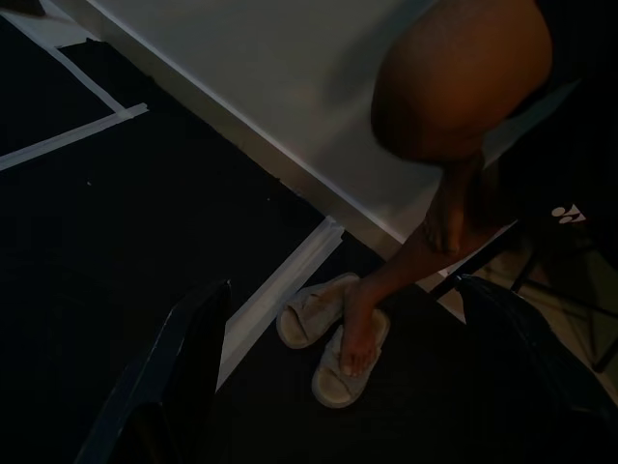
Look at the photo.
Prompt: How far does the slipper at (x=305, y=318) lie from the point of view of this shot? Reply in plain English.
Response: In this image, the depth of the slipper at (x=305, y=318) is roughly 92.1 cm.

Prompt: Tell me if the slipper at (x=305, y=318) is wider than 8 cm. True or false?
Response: true

